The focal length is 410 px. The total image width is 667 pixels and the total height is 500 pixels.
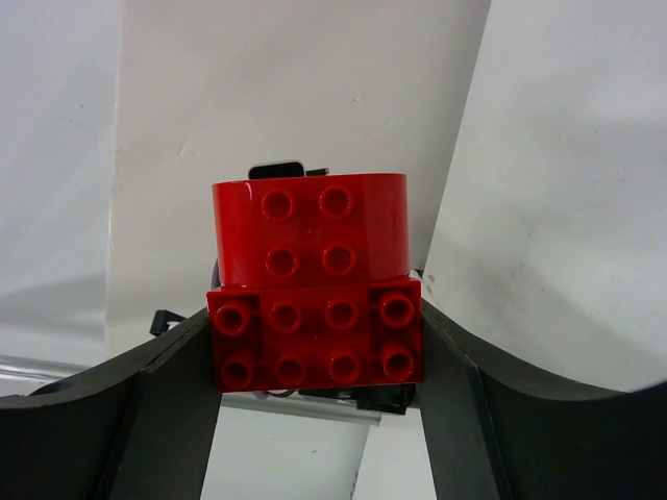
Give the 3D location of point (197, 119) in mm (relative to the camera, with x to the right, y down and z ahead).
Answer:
(-222, -216, 661)

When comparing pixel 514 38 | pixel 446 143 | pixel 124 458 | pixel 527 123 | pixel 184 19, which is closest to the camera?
pixel 124 458

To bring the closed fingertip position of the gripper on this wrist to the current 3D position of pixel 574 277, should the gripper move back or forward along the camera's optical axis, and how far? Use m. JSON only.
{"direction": "forward", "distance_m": 0.176}

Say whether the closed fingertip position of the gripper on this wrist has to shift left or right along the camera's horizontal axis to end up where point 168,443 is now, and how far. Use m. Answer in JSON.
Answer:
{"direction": "left", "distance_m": 0.032}

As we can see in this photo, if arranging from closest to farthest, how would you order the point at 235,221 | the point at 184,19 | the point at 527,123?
the point at 235,221 < the point at 527,123 < the point at 184,19

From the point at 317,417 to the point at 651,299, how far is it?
668mm

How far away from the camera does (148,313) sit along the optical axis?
0.730 meters

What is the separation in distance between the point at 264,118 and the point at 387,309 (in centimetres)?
63.0

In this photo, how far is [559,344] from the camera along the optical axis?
0.331 m

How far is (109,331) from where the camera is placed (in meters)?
0.731

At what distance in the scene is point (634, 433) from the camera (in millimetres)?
41

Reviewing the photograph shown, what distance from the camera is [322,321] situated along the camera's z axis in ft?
0.390

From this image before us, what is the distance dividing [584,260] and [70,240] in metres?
0.761

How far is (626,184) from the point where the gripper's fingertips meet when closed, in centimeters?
26.0

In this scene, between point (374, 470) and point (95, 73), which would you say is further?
point (374, 470)

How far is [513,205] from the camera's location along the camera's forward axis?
0.440 meters

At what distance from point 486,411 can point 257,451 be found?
0.895 meters

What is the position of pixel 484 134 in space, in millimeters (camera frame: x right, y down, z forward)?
(198, -157, 546)

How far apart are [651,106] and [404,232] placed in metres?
0.261

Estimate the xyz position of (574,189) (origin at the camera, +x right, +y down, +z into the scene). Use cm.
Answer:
(20.1, -5.4, 34.2)

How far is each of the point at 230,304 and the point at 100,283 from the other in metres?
0.728

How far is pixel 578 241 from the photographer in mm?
328

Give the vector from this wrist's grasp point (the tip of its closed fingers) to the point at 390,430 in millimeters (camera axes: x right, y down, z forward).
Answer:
(104, 300, 588)

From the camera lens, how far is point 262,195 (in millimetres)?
116

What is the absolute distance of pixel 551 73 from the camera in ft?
1.332

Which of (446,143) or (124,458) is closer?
(124,458)
